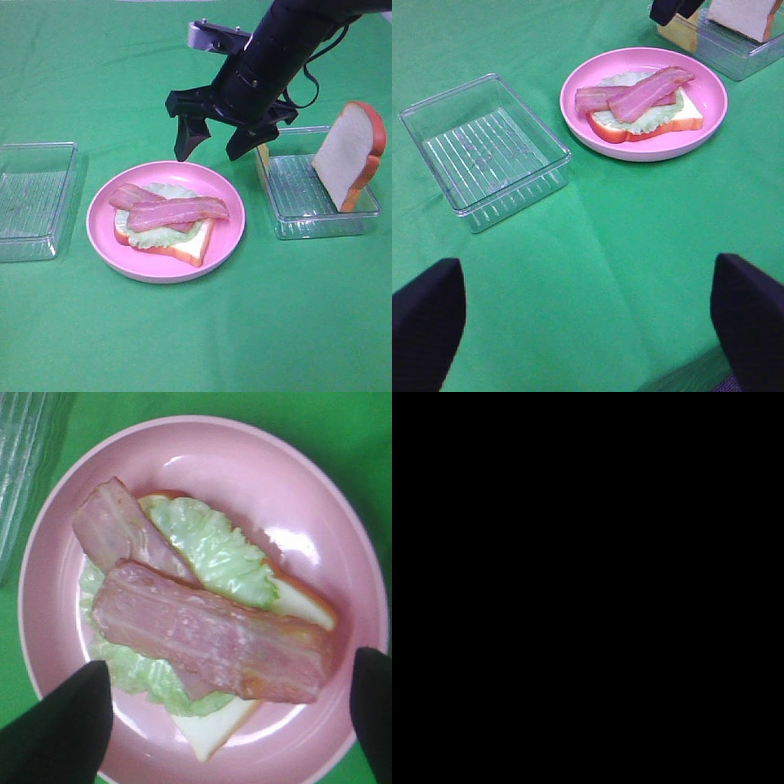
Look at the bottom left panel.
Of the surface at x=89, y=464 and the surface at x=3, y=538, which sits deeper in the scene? The surface at x=3, y=538.
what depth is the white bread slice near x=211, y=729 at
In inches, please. 9.2 inches.
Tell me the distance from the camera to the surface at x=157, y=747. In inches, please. 10.3 inches.
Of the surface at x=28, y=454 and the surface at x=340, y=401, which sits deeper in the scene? The surface at x=28, y=454.
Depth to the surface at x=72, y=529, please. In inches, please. 10.5 inches.
